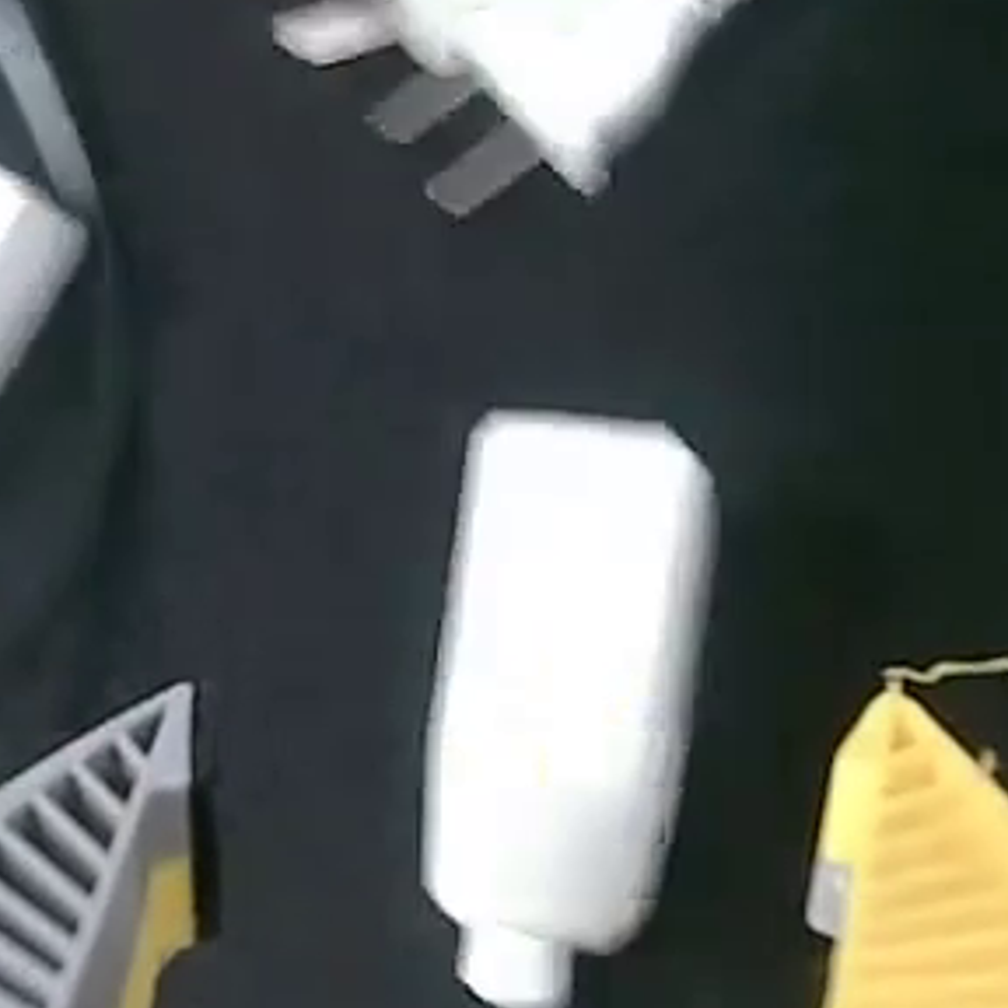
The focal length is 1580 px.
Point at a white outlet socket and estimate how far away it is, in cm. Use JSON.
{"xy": [572, 684], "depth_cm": 16.7}
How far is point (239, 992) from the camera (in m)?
0.185
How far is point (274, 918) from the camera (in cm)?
18.6
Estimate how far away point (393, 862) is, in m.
0.184
